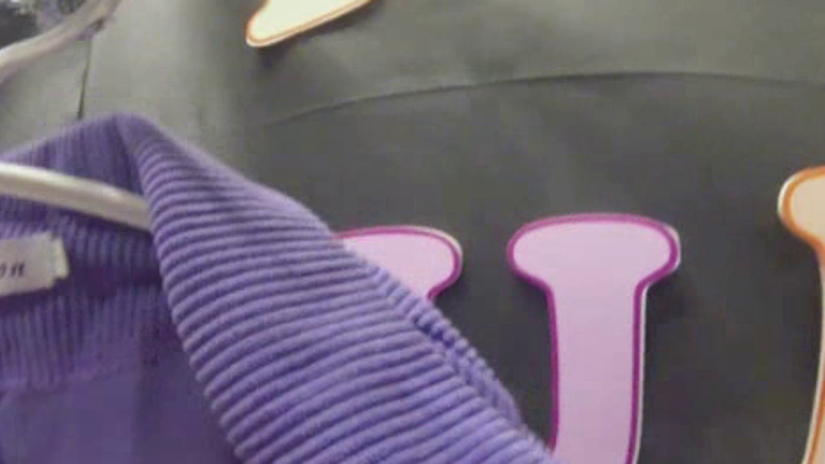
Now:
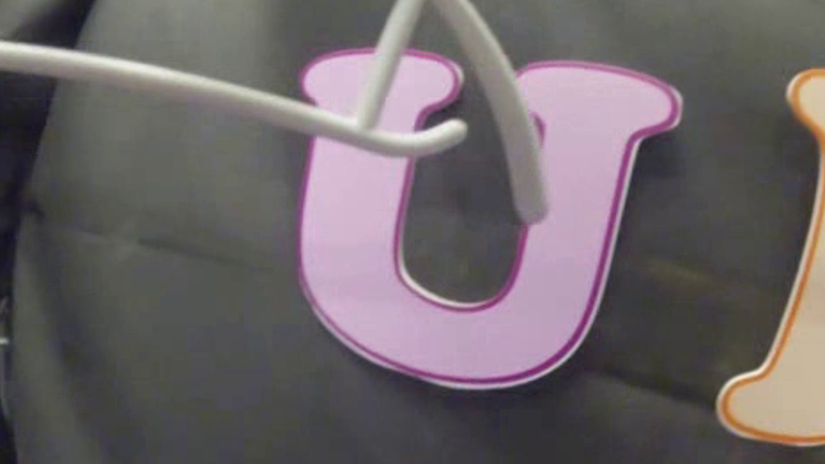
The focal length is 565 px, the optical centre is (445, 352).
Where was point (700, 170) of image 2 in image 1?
[706, 298]
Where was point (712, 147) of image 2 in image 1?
[714, 271]
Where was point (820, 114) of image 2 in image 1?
[814, 222]
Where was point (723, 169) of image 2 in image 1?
[727, 290]
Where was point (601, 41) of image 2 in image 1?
[586, 184]
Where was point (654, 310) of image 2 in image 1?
[691, 440]
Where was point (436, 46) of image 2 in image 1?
[426, 219]
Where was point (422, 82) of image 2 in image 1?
[421, 264]
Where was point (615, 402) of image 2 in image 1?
out of view
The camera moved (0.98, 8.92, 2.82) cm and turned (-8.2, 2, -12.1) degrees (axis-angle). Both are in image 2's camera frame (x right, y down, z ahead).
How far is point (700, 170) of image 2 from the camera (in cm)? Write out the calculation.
Match in image 1: (706, 298)
Lens distortion: too large to triangulate
Depth by eye ≈ 35.9 cm
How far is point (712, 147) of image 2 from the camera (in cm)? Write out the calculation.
Match in image 1: (714, 271)
Lens distortion: too large to triangulate
Depth by eye ≈ 35.1 cm
